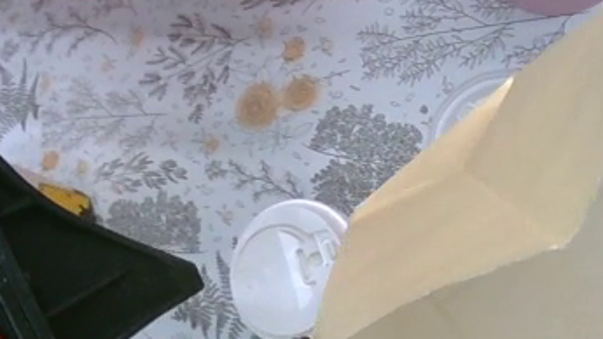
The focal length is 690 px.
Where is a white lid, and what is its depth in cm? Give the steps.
Position in the image: (284, 255)
Edge pixels: (258, 335), (304, 201)
Span in pixels = sqrt((304 - 258)^2 + (335 - 201)^2) = 142 px
True span ≈ 8.4 cm
Depth = focal length * true span / span in pixels = 690 * 8.4 / 142 = 40.8 cm
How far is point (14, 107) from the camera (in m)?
0.696
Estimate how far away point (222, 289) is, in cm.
56.5
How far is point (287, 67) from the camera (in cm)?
56.1
